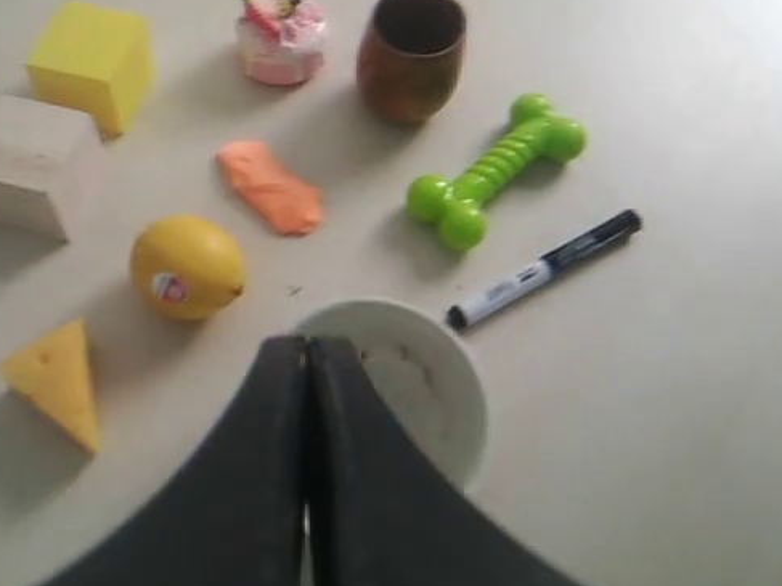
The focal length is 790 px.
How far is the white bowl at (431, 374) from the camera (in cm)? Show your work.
Actual span ≈ 10.3 cm
Edge pixels: (343, 302), (486, 440)
Span in the image = √((486 − 343)² + (440 − 302)²) = 199 px
Depth = focal length × actual span ÷ span in the image = 790 × 10.3 ÷ 199 = 40.9 cm
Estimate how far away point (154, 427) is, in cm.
45.3
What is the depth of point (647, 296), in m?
0.500
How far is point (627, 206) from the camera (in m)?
0.534
